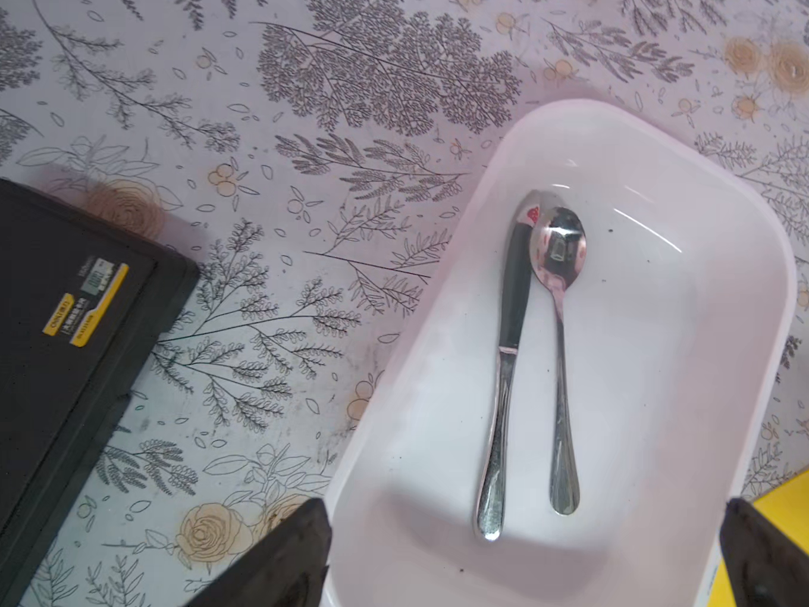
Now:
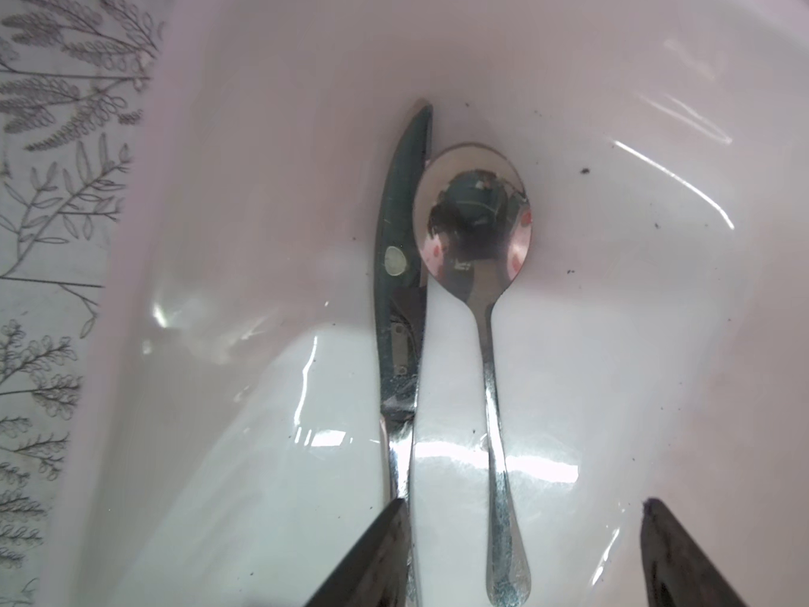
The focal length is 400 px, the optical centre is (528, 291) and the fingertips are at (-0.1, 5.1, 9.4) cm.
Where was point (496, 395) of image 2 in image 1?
[563, 350]
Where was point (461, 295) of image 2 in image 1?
[547, 285]
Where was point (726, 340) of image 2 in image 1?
[693, 332]
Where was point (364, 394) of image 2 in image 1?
[488, 339]
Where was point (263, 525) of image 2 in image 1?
[416, 418]
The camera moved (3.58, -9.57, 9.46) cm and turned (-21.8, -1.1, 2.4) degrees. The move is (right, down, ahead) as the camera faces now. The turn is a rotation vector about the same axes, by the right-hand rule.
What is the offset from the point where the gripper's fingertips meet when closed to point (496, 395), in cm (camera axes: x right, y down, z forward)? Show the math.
Match in image 1: (563, 350)
Lens distortion: small
With the camera's turn undone = (563, 350) rotated by (21.8, 1.1, -2.4) degrees = (571, 194)
Disparity in y = 194 - 395 = -201 px
Pixels from centre = 194 - 291 = -97 px
Depth = (focal length · move down - pixels from centre · move ahead) / disparity = (400 · (-9.57) - (-97) · 9.46) / (-201) = (-3828 - (-917.62)) / (-201) = -2910.38 / (-201) = 14.5 cm
Right of the camera ≈ -1.1 cm
Down from the camera ≈ 3.5 cm
Offset = (right, down, depth) - fingertips = (-1.1, 3.5, 14.5) - (-0.1, 5.1, 9.4) = (-1.0, -1.6, 5.1) cm
Between the fingers? no
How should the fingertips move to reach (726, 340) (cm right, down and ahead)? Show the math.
Match in image 1: (693, 332)
Lens distortion: small
With the camera's turn undone = (693, 332) rotated by (21.8, 1.1, -2.4) degrees = (707, 169)
Disparity in y = 169 - 340 = -171 px
Pixels from centre = 169 - 291 = -122 px
Depth = (focal length · move down - pixels from centre · move ahead) / disparity = (400 · (-9.57) - (-122) · 9.46) / (-171) = (-3828 - (-1154.12)) / (-171) = -2673.88 / (-171) = 15.6 cm
Right of the camera = (x - centre x) · depth / focal length = (726 - 528) · 15.6 / 400 = 7.7 cm
Down from the camera = (y - centre y) · depth / focal length = (340 - 291) · 15.6 / 400 = 1.9 cm
Offset = (right, down, depth) - fingertips = (7.7, 1.9, 15.6) - (-0.1, 5.1, 9.4) = (7.8, -3.2, 6.2) cm
Between the fingers? no
